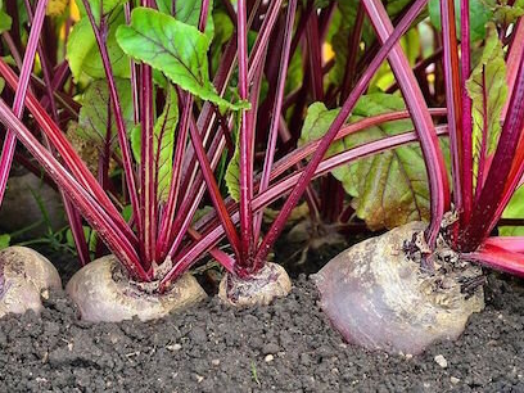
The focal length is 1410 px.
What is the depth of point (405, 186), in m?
0.798
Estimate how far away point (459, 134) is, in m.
0.716
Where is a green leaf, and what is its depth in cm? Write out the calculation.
Location: (488, 96)
Edge pixels: (477, 170), (493, 28)
Apparent size = √((493 − 477)² + (170 − 28)²) = 143 px
Real size ≈ 7.1 cm
Distance from the camera = focal length × real size ÷ apparent size = 1410 × 7.1 ÷ 143 = 70.0 cm
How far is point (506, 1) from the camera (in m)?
0.762
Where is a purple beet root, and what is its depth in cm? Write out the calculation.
Location: (398, 293)
Edge pixels: (317, 288), (482, 297)
Apparent size = √((482 − 317)² + (297 − 288)²) = 165 px
Real size ≈ 8.6 cm
Distance from the camera = focal length × real size ÷ apparent size = 1410 × 8.6 ÷ 165 = 73.5 cm
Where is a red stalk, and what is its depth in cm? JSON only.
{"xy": [409, 91], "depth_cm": 71.8}
